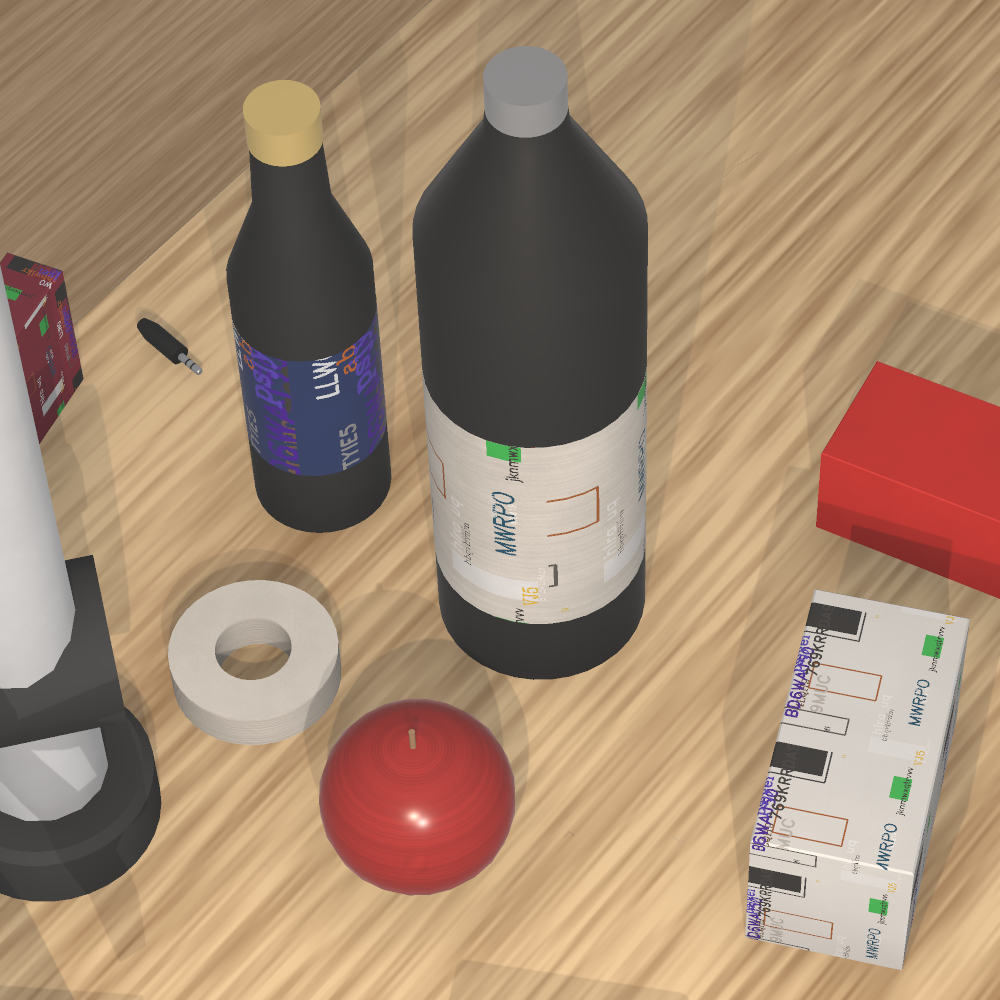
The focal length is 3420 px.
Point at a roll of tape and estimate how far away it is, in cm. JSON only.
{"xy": [267, 697], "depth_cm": 140.7}
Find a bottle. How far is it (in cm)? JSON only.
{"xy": [535, 381], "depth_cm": 127.8}
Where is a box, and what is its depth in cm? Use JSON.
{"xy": [855, 779], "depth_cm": 131.1}
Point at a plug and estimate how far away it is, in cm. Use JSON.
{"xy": [166, 344], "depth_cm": 153.9}
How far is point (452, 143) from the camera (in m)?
1.623
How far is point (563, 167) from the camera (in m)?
1.229
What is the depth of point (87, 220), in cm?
274.7
